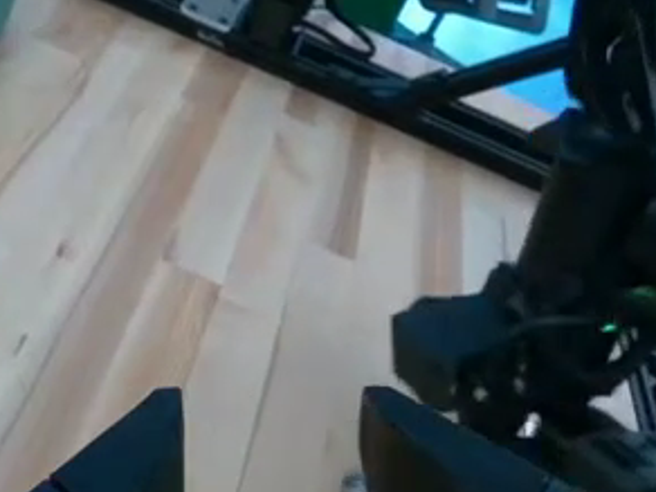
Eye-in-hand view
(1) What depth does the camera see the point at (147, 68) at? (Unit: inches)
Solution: 24.3 in.
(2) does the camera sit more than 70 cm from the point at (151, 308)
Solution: No.
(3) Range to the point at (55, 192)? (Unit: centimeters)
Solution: 46.8 cm.
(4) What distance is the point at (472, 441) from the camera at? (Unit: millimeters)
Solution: 89 mm.
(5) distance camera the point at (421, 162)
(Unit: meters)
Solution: 0.697 m.
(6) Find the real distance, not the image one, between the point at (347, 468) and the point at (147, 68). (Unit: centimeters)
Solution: 38.3 cm.
